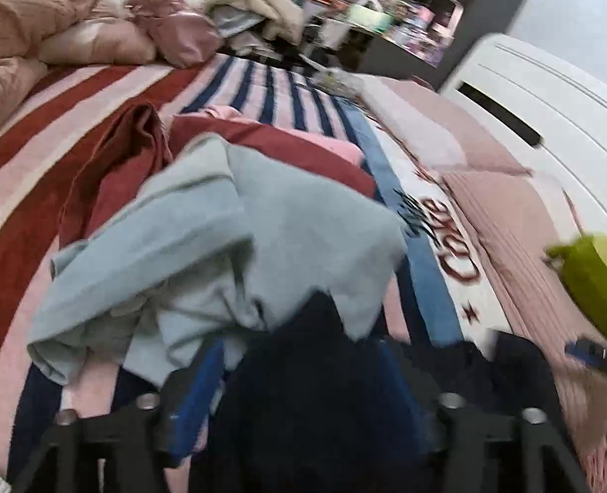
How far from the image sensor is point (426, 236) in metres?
0.462

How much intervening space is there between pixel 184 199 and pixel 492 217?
56.0 cm

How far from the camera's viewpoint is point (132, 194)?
0.695 feet

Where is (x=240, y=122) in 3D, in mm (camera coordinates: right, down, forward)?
(-71, -143, 321)

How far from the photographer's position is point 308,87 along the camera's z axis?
885mm

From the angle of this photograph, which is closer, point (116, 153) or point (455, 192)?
point (116, 153)

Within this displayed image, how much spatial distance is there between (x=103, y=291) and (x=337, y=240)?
0.540ft

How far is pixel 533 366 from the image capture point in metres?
0.267

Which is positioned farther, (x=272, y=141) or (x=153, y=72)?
(x=153, y=72)

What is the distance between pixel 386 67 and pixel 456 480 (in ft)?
4.590

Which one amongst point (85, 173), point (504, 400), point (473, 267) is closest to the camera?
point (85, 173)

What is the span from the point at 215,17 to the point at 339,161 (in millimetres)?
1389

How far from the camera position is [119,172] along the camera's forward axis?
8.59 inches

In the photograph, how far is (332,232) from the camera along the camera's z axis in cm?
22.7

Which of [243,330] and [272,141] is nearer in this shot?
[243,330]

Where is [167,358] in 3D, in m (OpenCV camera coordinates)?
(-0.086, 0.070, 0.169)

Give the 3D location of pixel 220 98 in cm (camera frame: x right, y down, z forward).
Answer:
(-17.6, -32.0, 57.8)

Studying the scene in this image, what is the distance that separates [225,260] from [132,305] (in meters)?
0.067

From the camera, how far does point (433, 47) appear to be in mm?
1191

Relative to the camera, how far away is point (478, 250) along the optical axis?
49.8cm

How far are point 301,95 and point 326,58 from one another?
86.3cm

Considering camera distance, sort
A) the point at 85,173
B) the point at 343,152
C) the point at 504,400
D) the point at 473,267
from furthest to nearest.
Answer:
the point at 473,267
the point at 343,152
the point at 504,400
the point at 85,173

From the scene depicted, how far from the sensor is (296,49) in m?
1.477
